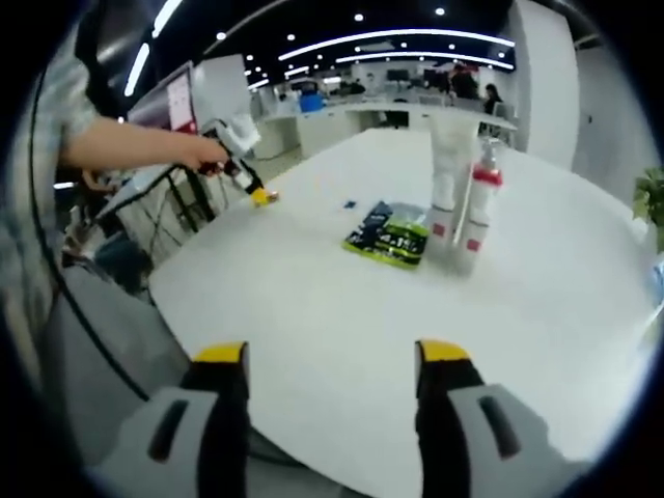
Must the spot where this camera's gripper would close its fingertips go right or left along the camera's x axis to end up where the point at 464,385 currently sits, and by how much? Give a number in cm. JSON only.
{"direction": "right", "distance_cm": 3.4}

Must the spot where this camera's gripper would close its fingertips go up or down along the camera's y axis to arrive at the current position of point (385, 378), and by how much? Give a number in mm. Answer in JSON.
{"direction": "down", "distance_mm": 67}

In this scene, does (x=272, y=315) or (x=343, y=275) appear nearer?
(x=272, y=315)

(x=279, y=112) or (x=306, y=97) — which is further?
(x=279, y=112)

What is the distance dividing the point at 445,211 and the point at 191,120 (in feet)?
1.95

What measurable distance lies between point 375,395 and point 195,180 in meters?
0.77

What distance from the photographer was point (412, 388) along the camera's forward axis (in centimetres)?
15.8

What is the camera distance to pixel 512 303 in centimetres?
19.4

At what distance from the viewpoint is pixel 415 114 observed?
1828mm

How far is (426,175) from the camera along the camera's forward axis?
1.578 feet

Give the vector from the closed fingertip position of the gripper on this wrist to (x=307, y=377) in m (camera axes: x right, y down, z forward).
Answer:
(-0.036, 0.071, 0.056)

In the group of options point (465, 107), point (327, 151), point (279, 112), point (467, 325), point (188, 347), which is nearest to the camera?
point (467, 325)

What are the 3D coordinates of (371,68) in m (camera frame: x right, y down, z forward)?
(0.928, -4.199, 3.777)

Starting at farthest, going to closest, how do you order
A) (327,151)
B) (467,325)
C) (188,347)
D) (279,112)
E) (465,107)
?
1. (279,112)
2. (465,107)
3. (327,151)
4. (188,347)
5. (467,325)

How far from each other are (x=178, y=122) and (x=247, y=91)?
424.7 cm

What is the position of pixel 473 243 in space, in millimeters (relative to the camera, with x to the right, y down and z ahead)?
(159, -4, 208)

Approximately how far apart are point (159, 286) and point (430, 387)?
445 millimetres

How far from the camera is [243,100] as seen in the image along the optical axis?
331.3cm

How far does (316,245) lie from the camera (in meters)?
0.34

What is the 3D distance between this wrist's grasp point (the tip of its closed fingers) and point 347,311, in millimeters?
111

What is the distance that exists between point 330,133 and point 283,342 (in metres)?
2.77

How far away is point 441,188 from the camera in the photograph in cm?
21.9

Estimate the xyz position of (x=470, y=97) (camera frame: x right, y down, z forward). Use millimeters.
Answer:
(2092, -2279, 2193)

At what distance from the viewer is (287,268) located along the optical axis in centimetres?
30.6

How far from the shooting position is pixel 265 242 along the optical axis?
0.36 m

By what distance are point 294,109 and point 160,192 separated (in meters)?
2.40

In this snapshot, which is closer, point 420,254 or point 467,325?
point 467,325
